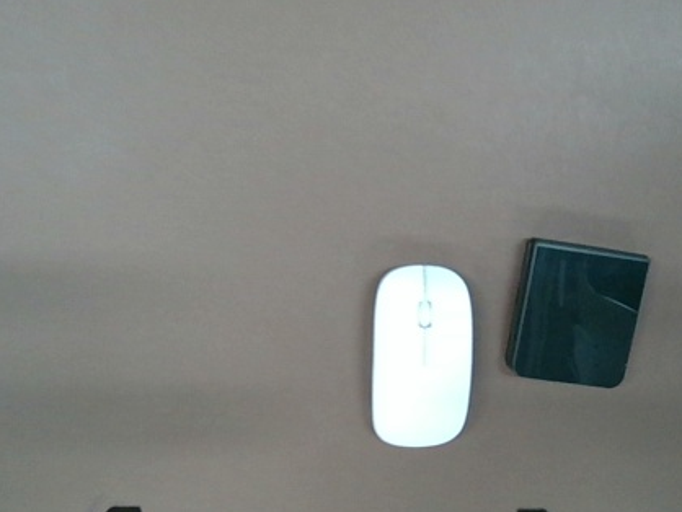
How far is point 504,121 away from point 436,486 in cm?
23.1

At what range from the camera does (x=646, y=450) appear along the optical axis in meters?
0.40

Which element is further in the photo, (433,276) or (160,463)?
(160,463)

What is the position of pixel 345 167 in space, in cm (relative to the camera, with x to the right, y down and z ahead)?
(0.3, -5.1, 37.2)

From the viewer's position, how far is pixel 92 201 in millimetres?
371

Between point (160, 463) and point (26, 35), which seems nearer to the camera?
point (26, 35)

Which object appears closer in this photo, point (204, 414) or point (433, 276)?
point (433, 276)

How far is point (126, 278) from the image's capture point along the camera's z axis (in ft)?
1.24

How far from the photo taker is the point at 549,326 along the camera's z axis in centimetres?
37.3

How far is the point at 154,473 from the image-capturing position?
39.0 centimetres

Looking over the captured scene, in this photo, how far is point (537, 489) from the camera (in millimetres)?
396

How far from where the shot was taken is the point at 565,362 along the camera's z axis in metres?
0.38

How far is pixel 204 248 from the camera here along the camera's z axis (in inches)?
14.79

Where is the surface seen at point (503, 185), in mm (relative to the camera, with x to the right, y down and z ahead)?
(97, -42, 376)

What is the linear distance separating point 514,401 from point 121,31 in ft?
1.04

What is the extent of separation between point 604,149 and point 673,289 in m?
0.10

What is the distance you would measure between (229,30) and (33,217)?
154 mm

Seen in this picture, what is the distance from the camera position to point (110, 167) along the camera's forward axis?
370 millimetres

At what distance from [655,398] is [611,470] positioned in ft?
0.18

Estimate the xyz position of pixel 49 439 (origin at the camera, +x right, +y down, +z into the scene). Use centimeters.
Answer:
(-17.8, 11.3, 38.6)

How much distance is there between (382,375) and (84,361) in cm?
17.9
